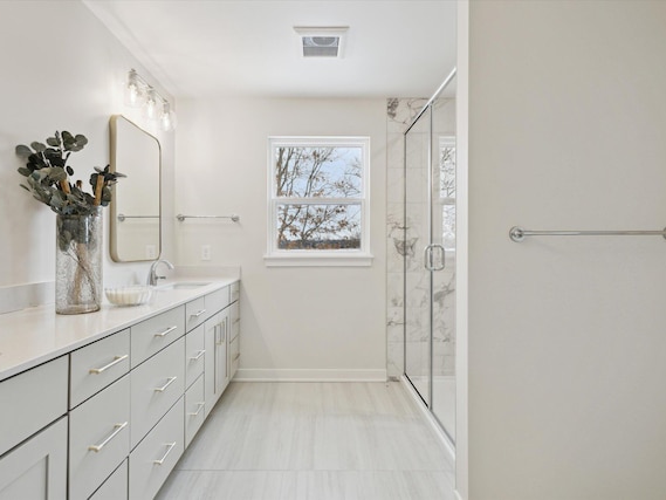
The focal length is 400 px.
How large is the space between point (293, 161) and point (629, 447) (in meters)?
2.81

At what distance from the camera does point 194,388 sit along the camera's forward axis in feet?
6.94

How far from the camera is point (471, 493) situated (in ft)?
5.14

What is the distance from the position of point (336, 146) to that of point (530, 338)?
2.35 meters

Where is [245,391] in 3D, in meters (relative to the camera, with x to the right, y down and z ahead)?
(-0.68, 1.09, 3.07)

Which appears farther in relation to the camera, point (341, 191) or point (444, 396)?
point (341, 191)

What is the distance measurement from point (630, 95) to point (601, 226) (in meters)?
0.52

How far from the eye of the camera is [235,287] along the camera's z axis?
319 cm

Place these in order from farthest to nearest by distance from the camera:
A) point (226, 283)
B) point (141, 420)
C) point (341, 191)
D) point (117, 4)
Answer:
1. point (341, 191)
2. point (226, 283)
3. point (117, 4)
4. point (141, 420)

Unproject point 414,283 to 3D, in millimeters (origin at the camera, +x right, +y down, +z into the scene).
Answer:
(609, 254, 3039)

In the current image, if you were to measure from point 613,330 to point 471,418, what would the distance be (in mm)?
651

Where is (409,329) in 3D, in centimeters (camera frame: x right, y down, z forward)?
(59, 63, 319)

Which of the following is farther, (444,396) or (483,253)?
(444,396)

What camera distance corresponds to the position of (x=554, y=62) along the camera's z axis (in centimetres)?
158

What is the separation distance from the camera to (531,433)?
1587 mm

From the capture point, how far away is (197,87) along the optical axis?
10.1 feet

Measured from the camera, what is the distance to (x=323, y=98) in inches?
132

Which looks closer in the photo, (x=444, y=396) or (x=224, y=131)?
(x=444, y=396)

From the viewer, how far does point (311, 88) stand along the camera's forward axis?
3142 mm

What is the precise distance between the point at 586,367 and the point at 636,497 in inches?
21.4

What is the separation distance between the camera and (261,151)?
3.33m

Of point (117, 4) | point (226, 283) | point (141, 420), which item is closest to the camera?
point (141, 420)

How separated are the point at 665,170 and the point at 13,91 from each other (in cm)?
255
